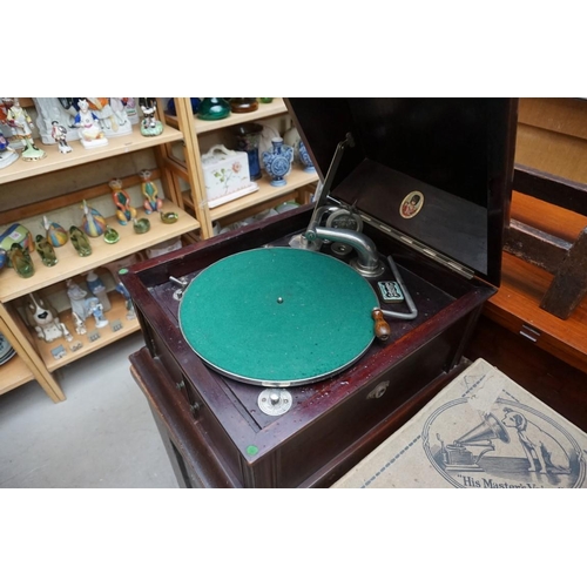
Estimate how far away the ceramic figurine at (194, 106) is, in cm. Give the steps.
Edges: (166, 106), (200, 105)
Actual size ≈ 14.3 cm
Size in the image = √((200 - 166)² + (106 - 105)²) = 34 px
Focal length ≈ 380 px
Depth = focal length × actual size / size in the image = 380 × 14.3 / 34 = 159.8 cm
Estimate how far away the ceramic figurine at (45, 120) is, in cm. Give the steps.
Edges: (52, 97), (52, 144)
Actual size ≈ 17.3 cm
Size in the image = 144 - 97 = 47 px
Depth = focal length × actual size / size in the image = 380 × 17.3 / 47 = 139.9 cm
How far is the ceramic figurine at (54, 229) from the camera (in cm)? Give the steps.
Edges: (43, 216), (64, 245)
Actual size ≈ 14.9 cm
Size in the image = √((64 - 43)² + (245 - 216)²) = 36 px
Depth = focal length × actual size / size in the image = 380 × 14.9 / 36 = 157.3 cm
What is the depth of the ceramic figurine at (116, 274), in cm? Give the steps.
Edges: (108, 263), (134, 317)
Actual size ≈ 29.8 cm
Size in the image = √((134 - 108)² + (317 - 263)²) = 60 px
Depth = focal length × actual size / size in the image = 380 × 29.8 / 60 = 188.7 cm
